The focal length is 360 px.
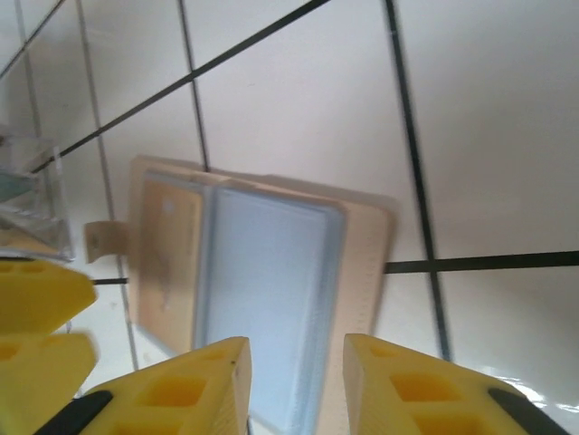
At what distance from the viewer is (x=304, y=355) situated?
141 millimetres

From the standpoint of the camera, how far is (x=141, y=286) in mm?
214

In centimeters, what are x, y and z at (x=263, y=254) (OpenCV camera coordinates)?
(-1.1, 1.4, 14.9)

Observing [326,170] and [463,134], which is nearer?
[463,134]

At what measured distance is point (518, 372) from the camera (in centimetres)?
10.3

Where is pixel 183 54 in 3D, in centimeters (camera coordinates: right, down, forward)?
(-5.3, -8.3, 17.8)

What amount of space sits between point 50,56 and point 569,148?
0.327 m

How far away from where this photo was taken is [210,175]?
0.172 m

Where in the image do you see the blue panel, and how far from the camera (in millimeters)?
(261,299), 152 millimeters

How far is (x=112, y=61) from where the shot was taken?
0.712ft

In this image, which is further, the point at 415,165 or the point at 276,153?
the point at 276,153

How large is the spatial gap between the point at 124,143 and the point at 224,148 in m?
0.089

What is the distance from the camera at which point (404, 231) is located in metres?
0.118

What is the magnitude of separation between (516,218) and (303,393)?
0.333 feet

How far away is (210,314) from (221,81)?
0.359ft

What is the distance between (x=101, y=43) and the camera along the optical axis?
223 millimetres

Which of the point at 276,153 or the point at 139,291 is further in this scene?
the point at 139,291

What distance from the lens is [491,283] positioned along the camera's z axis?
10.5cm

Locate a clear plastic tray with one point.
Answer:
[32, 185]
